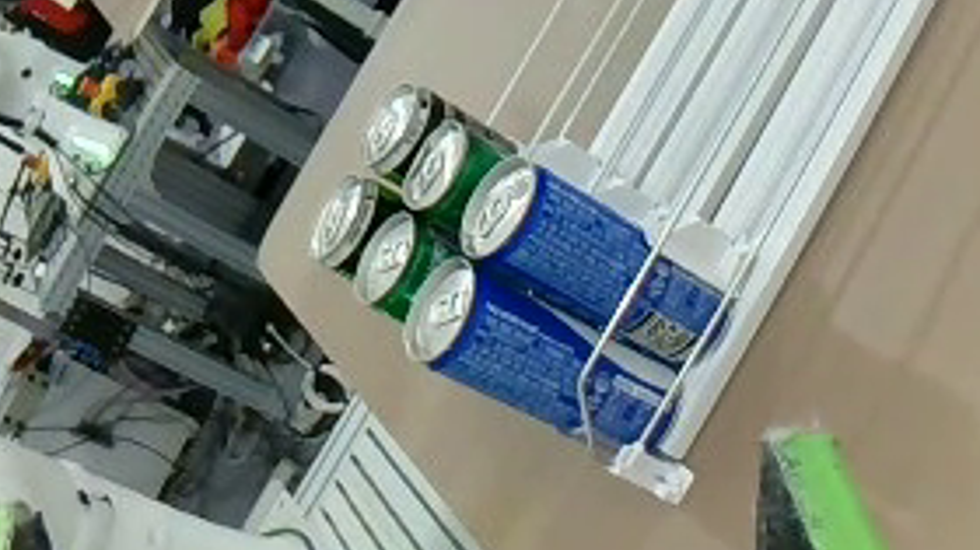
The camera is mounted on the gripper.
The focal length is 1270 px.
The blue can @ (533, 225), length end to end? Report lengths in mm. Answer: 132 millimeters.
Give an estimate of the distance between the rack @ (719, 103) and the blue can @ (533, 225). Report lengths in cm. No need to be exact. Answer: 20 centimeters.
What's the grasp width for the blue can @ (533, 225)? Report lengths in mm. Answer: 50 millimeters.
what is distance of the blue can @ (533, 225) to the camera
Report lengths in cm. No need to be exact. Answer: 56 centimeters.
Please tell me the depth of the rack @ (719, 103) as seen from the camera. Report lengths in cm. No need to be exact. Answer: 72 centimeters.
